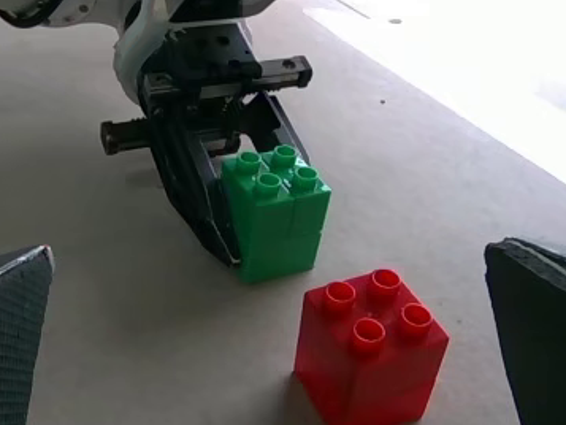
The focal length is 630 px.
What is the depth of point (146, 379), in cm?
20.0
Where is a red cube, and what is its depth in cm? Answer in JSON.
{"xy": [373, 344], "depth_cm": 16.6}
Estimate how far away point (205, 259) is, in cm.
24.5
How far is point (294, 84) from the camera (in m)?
0.274
